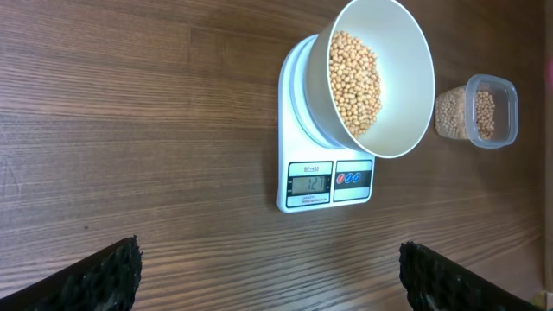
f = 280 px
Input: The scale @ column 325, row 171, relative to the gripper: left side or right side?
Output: From what I can see, right.
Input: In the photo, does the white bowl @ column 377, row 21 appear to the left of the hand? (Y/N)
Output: N
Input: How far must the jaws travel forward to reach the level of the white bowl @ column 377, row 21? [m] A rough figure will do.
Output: Approximately 0.28 m.
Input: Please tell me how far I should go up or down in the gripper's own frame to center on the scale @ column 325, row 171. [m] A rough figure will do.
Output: It's 0.10 m down in the gripper's frame.
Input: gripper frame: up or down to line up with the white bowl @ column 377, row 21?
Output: The gripper should go up.
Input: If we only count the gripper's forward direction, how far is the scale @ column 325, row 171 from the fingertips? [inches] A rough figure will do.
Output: 9 in in the pointing direction.
